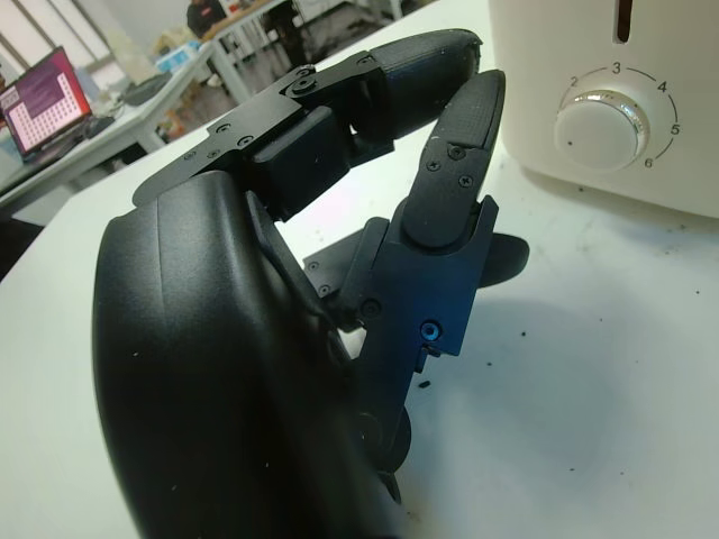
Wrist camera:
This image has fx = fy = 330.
What's the spatial distance between the surface at (56, 363) and the numbered dial @ (603, 128)? Report lengths in inches. -> 13.8in
How far back from the lens is the surface at (463, 297)? Report lengths in inches. -> 3.0in
What distance separates the numbered dial @ (603, 128) from the camera? Report lengths in inches. -> 4.2in
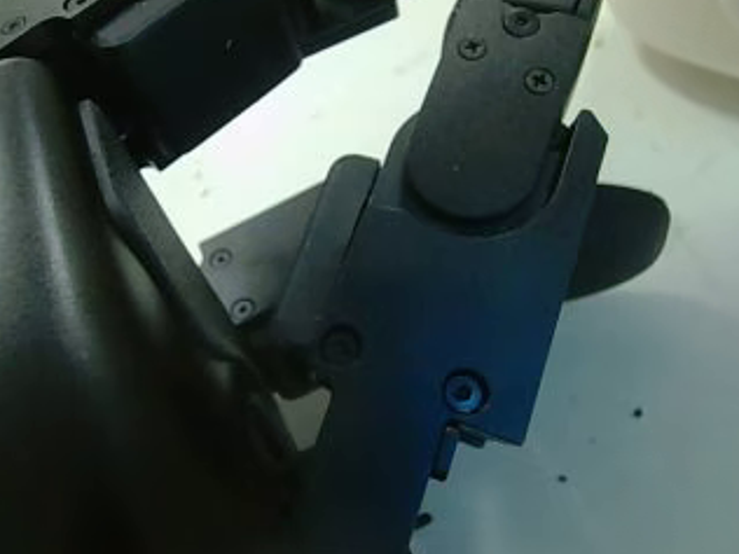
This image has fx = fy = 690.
What's the spatial distance between the surface at (719, 522) and the surface at (627, 286)? Report lengths in inches. -> 1.8in
How far back from the lens is the surface at (349, 94)? Report lengths in inches. -> 8.3in
What distance separates the surface at (267, 171) from the camera? Report lengths in inches. -> 7.8in
